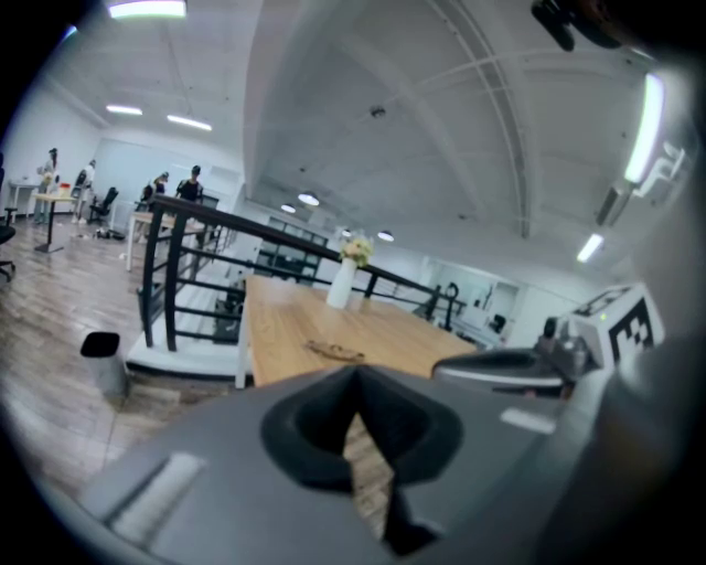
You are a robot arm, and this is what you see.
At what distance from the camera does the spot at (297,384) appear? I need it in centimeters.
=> That's 7.0 cm.
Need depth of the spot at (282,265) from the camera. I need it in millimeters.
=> About 6639 mm from the camera.
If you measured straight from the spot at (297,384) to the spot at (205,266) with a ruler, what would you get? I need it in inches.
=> Around 126.5 in, point to point.
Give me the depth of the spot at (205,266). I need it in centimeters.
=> About 218.8 cm from the camera.
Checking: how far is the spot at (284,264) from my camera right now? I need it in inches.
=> Approximately 262.1 in.
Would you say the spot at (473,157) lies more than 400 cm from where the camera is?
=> no
